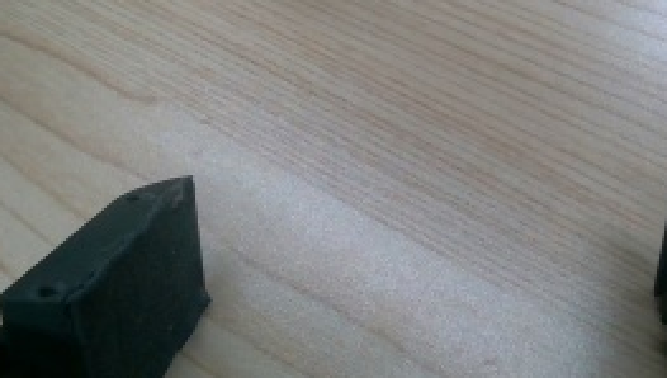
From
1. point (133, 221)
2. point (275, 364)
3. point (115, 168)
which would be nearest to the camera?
point (133, 221)

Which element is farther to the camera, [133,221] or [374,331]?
[374,331]

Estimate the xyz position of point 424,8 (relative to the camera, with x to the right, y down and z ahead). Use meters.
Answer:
(0.022, -0.043, 0.130)

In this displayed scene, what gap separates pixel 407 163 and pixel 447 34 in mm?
36

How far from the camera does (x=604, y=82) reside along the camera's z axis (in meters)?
0.116

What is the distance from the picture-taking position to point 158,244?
0.252ft

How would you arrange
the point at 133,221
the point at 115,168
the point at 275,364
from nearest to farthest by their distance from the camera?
the point at 133,221
the point at 275,364
the point at 115,168

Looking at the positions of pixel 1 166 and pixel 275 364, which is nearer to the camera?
pixel 275 364

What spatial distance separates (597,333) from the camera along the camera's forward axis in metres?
0.093

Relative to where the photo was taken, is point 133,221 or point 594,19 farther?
point 594,19

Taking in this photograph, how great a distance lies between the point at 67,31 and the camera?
13.5cm

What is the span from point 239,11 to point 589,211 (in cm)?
9.2

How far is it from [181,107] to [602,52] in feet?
0.313

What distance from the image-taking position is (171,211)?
81 millimetres

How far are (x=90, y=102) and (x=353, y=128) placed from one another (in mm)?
58

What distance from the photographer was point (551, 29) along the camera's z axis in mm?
124

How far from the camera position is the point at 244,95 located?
0.401ft

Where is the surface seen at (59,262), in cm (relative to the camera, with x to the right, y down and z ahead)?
(-3.1, 0.8, 6.6)

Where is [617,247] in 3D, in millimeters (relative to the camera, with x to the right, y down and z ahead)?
(54, 11, 99)

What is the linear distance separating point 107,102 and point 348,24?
5.7 cm

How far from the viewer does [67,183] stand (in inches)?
4.55

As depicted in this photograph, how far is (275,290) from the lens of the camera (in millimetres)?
102

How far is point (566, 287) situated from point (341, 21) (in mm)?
78
